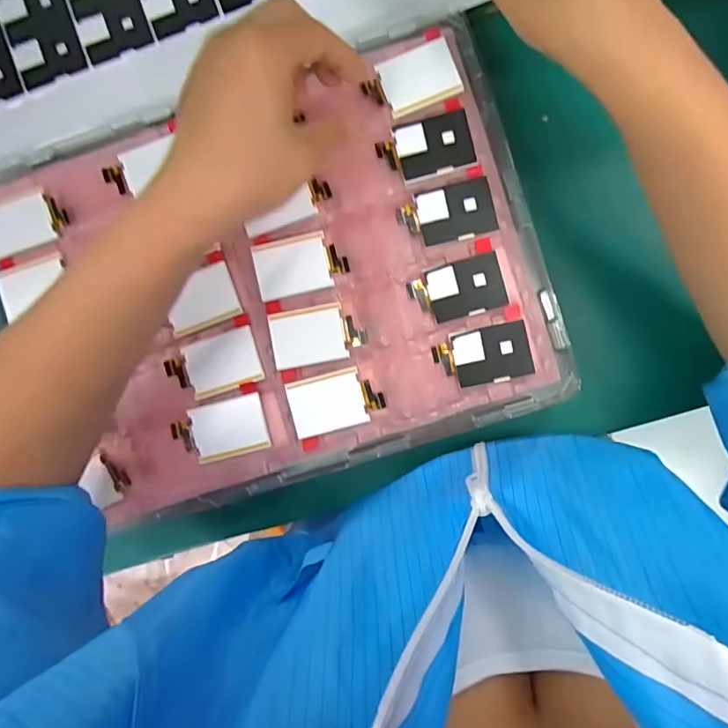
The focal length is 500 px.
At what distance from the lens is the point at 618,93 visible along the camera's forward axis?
0.687 ft

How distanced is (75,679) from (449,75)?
0.336 m

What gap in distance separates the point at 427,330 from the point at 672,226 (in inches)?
5.73

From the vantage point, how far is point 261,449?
1.044ft

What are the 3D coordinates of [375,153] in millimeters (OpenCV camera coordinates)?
(8, -130, 300)

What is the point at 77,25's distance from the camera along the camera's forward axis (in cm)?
33.0

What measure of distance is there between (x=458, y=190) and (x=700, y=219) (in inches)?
5.16

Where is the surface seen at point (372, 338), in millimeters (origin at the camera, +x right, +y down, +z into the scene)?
(6, -16, 308)

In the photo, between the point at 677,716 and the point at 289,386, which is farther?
the point at 289,386

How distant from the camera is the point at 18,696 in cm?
16.6

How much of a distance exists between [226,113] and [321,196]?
3.96 inches

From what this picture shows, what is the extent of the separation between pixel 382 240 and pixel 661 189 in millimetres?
155

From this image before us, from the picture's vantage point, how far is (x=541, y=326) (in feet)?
0.994

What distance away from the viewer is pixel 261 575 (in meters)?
0.282

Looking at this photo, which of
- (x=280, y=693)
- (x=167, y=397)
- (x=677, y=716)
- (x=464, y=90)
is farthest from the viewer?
(x=167, y=397)

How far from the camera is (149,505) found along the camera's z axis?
0.331 metres

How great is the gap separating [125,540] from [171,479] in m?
0.127

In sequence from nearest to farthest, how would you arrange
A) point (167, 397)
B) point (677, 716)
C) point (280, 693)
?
point (677, 716) → point (280, 693) → point (167, 397)

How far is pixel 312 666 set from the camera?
8.37 inches

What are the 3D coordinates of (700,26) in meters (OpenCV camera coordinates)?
(0.227, -0.228, 0.309)

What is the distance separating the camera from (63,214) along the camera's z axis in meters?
0.322

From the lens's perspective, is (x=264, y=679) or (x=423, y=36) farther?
(x=423, y=36)
